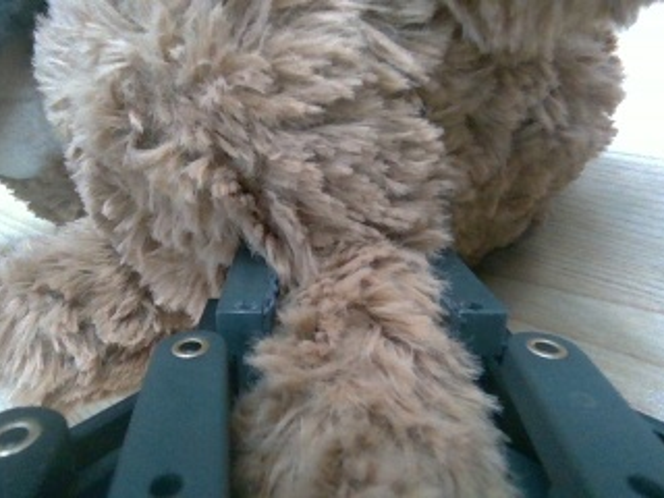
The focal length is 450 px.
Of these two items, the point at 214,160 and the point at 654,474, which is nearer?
the point at 654,474

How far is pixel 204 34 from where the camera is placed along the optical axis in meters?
0.07

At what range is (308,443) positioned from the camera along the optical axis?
0.06 m

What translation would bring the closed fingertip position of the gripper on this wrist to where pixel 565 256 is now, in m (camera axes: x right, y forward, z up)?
(0.063, 0.015, 0.004)

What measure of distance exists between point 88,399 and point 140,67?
0.09 meters

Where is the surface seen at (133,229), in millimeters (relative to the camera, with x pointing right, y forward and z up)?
(-40, 88, 4)

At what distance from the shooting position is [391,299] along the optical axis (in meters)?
0.07

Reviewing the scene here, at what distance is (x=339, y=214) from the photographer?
77mm

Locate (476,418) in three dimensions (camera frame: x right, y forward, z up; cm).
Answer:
(2.0, 6.4, -2.4)

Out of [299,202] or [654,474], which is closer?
[654,474]

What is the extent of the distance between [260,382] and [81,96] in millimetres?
59

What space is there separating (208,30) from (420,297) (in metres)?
0.05

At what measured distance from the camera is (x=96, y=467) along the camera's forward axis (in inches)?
2.41

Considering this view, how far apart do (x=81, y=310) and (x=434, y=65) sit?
0.11 meters

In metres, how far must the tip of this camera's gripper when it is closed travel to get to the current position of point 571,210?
0.07

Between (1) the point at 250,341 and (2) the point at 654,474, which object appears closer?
(2) the point at 654,474

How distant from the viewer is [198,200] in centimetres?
7.7

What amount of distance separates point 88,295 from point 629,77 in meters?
0.19

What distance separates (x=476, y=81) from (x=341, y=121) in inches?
1.05

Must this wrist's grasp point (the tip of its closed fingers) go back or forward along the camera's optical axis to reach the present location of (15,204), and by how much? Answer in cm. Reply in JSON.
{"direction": "forward", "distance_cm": 16.9}

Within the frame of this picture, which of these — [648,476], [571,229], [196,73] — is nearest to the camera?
[648,476]

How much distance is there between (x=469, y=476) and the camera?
0.192 feet

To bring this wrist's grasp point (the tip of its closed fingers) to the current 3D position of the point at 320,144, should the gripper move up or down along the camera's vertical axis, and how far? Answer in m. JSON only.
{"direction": "up", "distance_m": 0.024}

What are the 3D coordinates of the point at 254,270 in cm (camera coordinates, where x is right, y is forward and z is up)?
(-1.4, 8.1, -0.4)

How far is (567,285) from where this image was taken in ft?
0.40

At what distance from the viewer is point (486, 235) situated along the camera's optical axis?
0.357ft

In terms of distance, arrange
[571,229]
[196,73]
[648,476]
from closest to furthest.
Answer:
[648,476]
[196,73]
[571,229]
